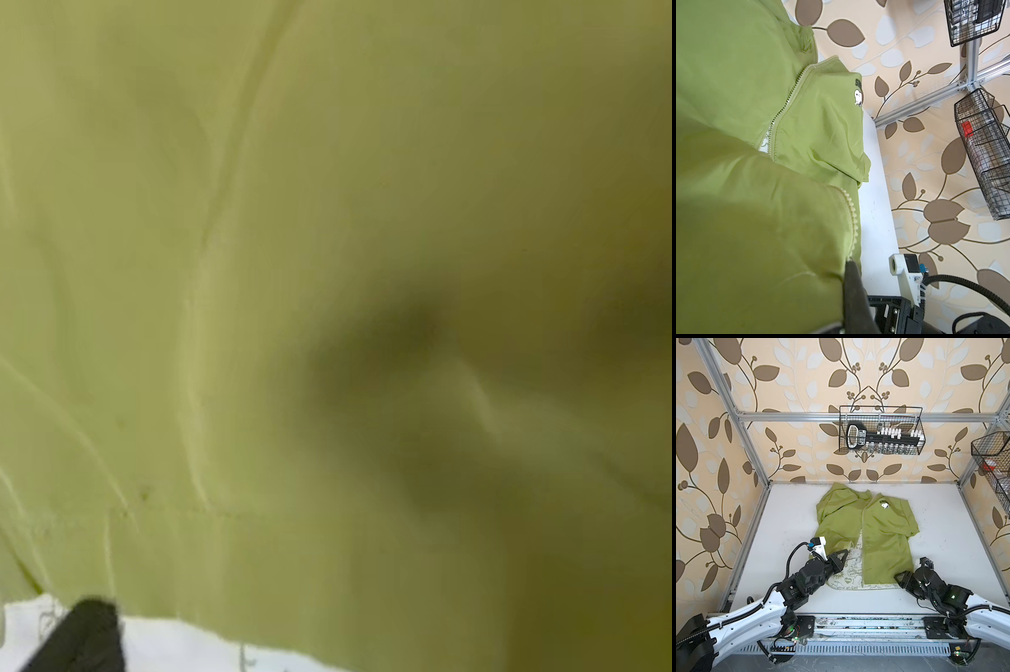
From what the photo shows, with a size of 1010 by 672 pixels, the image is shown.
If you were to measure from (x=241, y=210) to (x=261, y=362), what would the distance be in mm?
21

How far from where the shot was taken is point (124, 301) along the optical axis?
15.2cm

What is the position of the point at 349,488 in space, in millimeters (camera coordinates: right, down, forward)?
(2, 19, 125)

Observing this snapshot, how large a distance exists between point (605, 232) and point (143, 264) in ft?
0.270

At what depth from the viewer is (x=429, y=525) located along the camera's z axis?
0.387 feet

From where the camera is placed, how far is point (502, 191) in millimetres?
96

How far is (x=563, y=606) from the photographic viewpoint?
0.106 meters

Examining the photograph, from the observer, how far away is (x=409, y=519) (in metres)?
0.120

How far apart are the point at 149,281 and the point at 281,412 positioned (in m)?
0.036

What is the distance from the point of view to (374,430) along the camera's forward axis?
4.70 inches

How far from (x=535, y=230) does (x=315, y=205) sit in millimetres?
29

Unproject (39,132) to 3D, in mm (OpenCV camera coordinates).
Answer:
(-52, -34, 149)

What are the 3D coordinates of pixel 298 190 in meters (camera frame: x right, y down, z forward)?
(-0.004, -0.018, 0.111)

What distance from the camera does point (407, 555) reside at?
12.2cm

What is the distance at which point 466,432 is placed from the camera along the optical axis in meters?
0.112

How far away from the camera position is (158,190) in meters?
0.136
